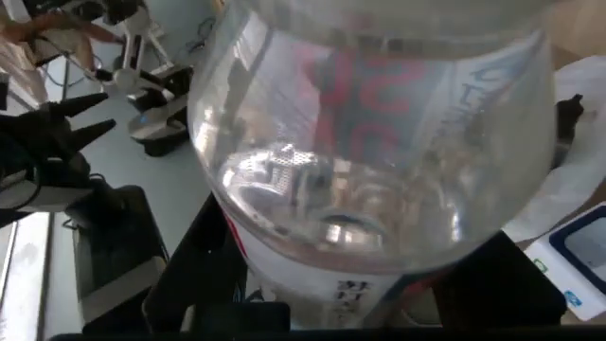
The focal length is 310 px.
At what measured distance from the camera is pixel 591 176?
40.3 cm

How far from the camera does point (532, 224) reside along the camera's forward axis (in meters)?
0.399

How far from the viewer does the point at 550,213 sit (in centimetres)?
39.9

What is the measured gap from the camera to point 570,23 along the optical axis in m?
0.587

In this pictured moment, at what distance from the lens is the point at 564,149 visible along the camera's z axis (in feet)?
1.394

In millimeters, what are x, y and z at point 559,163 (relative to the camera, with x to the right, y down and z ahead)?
(353, -8, 429)

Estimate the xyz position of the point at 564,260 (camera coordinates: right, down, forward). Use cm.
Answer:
(31.4, 11.1, 37.4)

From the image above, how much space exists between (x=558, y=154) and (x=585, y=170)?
3.5cm

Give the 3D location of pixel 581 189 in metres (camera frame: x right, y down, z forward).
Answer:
(0.358, 0.026, 0.400)

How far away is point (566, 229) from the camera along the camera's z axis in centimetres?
39.0

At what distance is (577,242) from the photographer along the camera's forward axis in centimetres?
38.2

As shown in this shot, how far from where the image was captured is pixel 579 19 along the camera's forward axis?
0.568m

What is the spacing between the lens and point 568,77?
1.639ft
